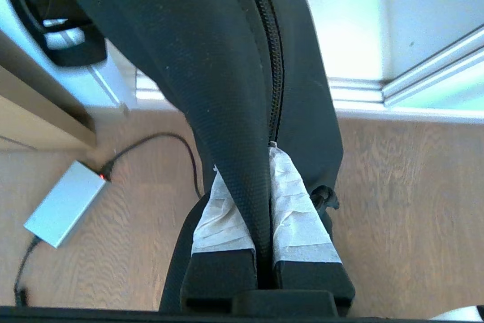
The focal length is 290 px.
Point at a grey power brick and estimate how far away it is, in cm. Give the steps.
Position in the image: (64, 204)
Endpoints: (39, 238), (90, 169)
Size in pixels = sqrt((90 - 39)^2 + (238 - 169)^2) = 86 px
Physical size: about 21.8 cm
Depth = focal length * physical size / size in pixels = 290 * 21.8 / 86 = 73.5 cm
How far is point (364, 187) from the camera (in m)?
0.951
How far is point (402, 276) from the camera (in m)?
0.929
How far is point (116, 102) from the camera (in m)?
0.788
